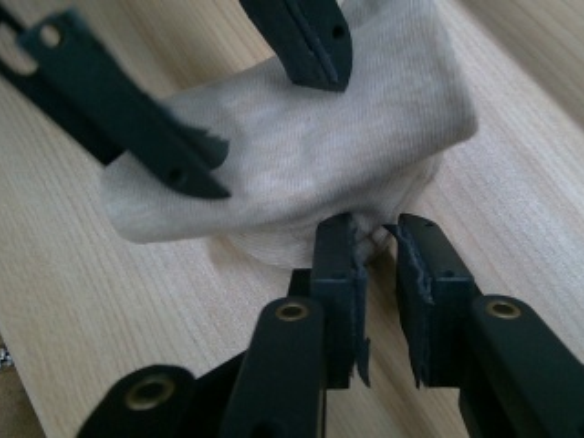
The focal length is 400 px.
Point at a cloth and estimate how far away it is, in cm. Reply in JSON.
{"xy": [331, 156], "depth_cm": 8.4}
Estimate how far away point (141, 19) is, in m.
0.138
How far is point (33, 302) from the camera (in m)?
0.117
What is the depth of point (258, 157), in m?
0.090
